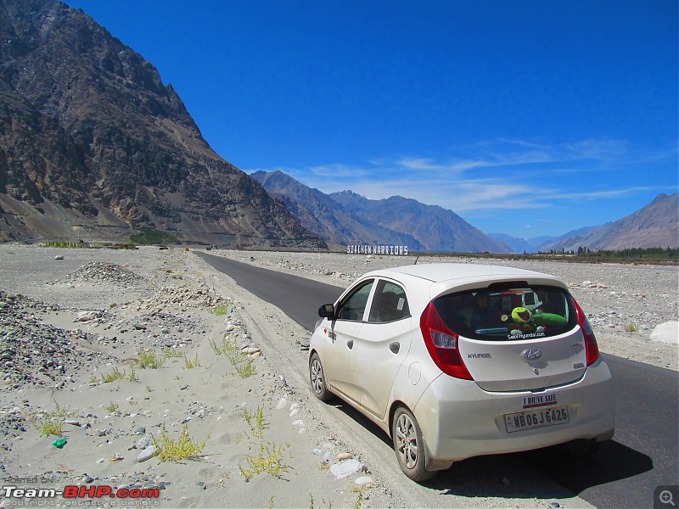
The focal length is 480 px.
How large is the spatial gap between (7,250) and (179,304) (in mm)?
63261

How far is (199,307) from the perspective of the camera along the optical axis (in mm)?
15469

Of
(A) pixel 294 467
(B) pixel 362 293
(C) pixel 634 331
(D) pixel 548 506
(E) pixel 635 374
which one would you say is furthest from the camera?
(C) pixel 634 331

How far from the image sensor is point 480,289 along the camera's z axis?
14.3 ft

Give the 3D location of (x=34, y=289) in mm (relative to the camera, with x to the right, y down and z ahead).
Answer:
(-13151, 1518, 20891)

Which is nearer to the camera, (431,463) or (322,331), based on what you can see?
(431,463)

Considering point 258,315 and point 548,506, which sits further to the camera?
point 258,315

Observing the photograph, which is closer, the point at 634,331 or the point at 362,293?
the point at 362,293

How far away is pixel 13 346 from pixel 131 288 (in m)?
15.3

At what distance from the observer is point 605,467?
450 centimetres

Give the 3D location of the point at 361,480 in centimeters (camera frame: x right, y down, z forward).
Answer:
(19, 197, 422)

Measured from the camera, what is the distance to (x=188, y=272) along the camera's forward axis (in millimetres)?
34156

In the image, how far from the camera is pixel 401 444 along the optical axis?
4398mm

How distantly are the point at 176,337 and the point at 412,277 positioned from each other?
789 cm

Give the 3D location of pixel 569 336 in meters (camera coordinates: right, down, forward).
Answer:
(2.07, 0.74, 4.36)

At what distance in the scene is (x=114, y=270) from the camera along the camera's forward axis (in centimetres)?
2553

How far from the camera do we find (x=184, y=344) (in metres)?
10.5

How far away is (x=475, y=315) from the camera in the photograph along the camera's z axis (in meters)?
4.25

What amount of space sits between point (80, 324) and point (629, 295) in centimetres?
2125

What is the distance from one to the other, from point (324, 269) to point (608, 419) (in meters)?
38.7

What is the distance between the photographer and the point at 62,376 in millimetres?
7570

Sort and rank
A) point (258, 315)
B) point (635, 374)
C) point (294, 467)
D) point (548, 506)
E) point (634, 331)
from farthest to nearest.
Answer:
point (258, 315) → point (634, 331) → point (635, 374) → point (294, 467) → point (548, 506)

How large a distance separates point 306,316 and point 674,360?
924 centimetres
